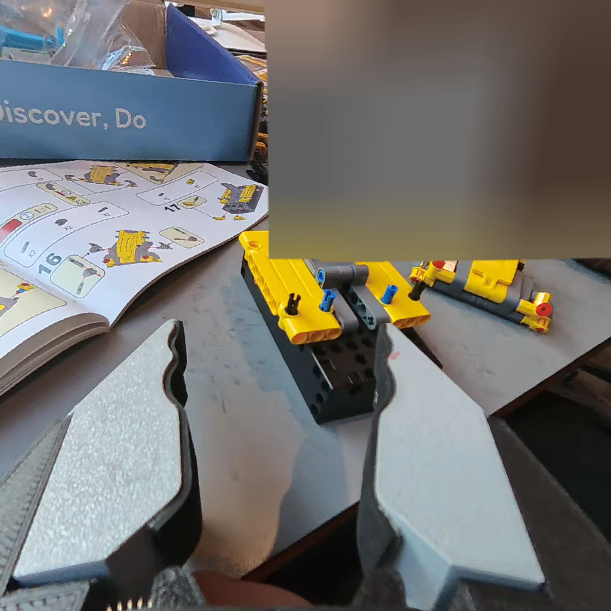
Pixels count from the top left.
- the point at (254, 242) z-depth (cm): 20.1
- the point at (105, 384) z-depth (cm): 9.5
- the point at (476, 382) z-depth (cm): 21.1
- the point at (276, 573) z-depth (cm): 12.3
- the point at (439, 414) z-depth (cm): 9.0
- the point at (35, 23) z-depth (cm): 22.9
